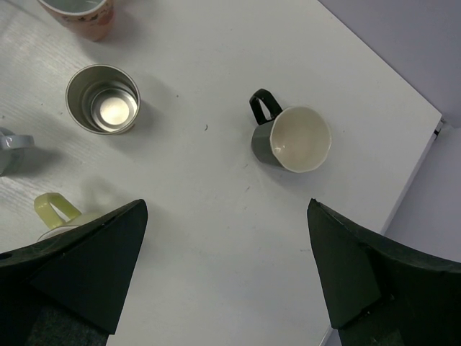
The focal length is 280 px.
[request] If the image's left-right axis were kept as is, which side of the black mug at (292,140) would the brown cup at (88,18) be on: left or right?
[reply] Left
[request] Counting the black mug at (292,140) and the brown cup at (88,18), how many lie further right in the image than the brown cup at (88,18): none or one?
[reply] One
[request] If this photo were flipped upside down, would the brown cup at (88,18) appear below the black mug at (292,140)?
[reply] Yes
